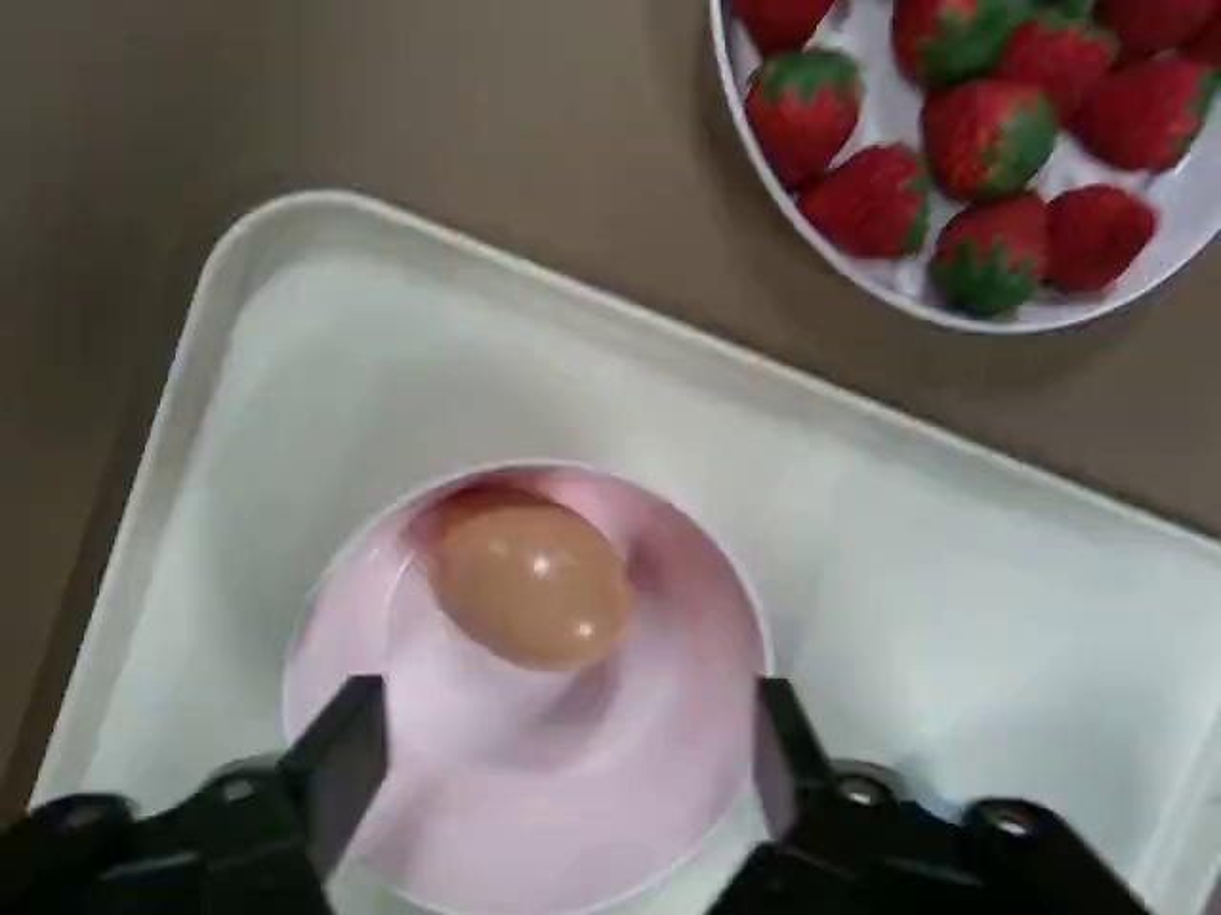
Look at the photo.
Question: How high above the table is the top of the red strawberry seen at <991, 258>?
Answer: approximately 29 mm

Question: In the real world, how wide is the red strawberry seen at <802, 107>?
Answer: approximately 31 mm

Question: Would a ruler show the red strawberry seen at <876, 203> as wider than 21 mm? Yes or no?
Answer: yes

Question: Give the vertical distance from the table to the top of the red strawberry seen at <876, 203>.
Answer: approximately 26 mm

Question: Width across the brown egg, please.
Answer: approximately 49 mm

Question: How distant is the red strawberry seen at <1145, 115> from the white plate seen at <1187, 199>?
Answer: approximately 30 mm

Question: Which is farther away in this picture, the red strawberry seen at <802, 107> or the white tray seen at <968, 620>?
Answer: the white tray

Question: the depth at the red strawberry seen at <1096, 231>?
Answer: approximately 203 mm

